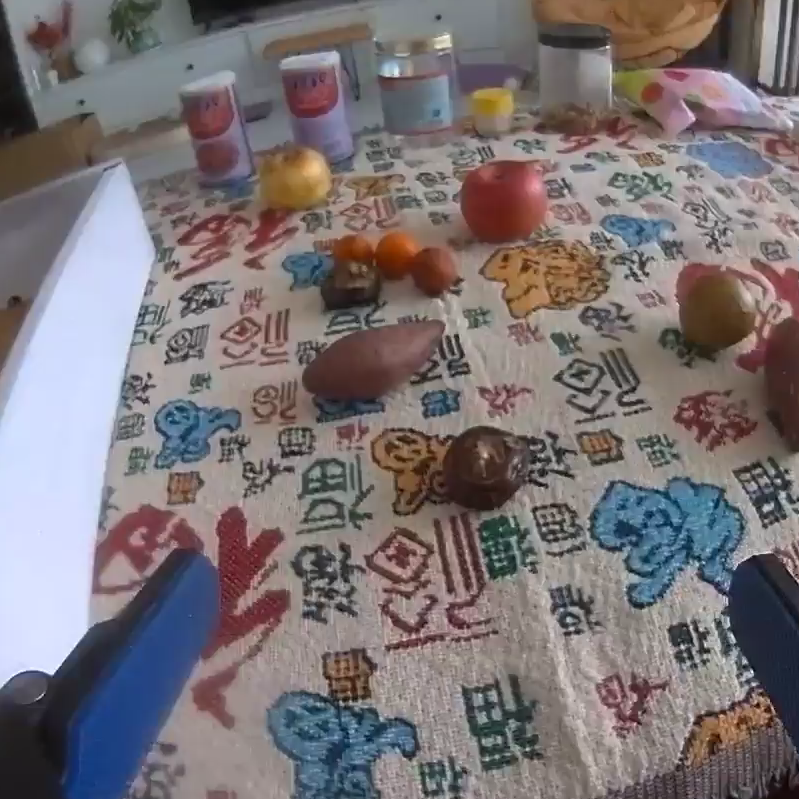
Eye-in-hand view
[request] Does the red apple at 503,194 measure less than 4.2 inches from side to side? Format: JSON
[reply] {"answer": true}
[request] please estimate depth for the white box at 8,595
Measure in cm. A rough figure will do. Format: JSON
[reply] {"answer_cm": 19}
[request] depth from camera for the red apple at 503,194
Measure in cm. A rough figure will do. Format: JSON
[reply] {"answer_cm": 43}
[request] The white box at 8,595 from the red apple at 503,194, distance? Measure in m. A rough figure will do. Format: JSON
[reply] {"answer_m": 0.39}
